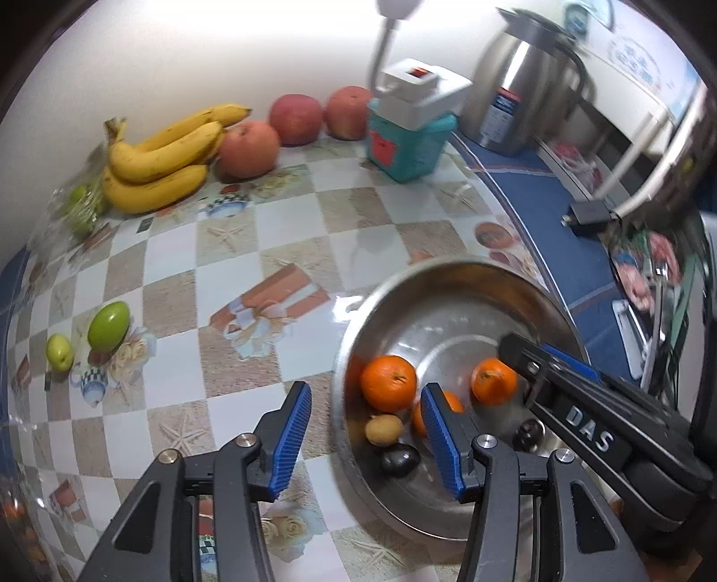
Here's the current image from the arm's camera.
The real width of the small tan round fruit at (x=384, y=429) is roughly 1.0in.
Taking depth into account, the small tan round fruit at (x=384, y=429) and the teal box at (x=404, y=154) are 10.3in apart.
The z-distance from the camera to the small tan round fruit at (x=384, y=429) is 6.8in.
